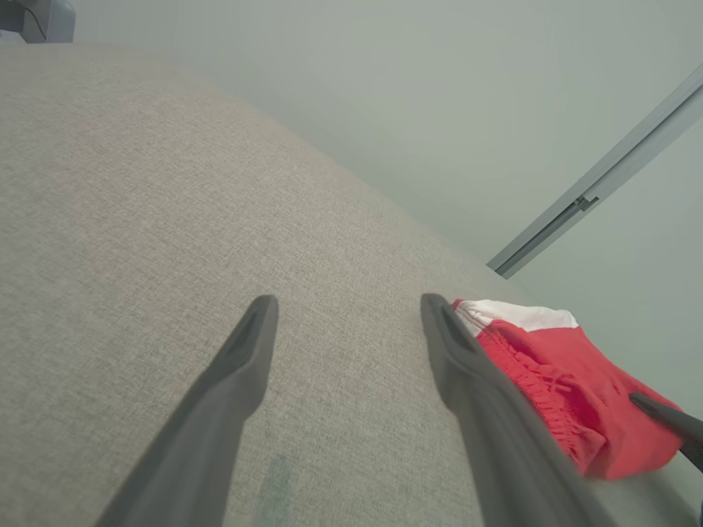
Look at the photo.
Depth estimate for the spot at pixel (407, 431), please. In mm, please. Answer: Around 196 mm
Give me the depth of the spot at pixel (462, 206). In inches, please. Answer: Around 27.8 in
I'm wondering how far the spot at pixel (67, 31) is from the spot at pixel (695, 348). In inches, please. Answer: Around 56.9 in
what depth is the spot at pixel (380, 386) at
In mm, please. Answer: Around 206 mm
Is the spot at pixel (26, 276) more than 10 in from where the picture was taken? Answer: No
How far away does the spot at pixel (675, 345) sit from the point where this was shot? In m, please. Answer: Around 0.789 m
